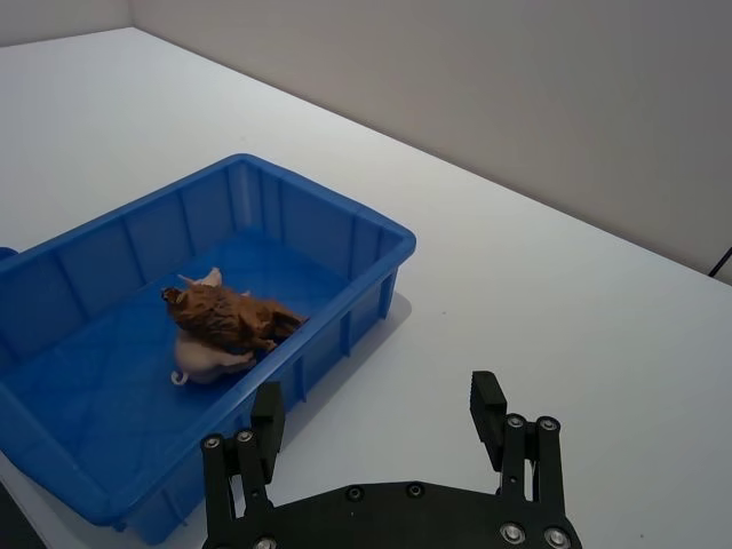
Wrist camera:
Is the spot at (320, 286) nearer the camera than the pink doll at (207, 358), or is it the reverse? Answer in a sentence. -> In this photo, of the spot at (320, 286) and the pink doll at (207, 358), the one closer to the camera is the pink doll at (207, 358).
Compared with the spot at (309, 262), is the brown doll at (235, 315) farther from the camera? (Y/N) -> N
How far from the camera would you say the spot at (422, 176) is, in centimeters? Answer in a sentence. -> From where the picture was taken, the spot at (422, 176) is about 51.1 cm away.
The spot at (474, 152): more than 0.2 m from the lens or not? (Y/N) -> Y
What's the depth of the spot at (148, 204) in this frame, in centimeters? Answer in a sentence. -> The spot at (148, 204) lies at roughly 32.0 cm from the camera.
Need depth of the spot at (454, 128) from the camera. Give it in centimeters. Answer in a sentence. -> The spot at (454, 128) is at a depth of 52.1 cm.
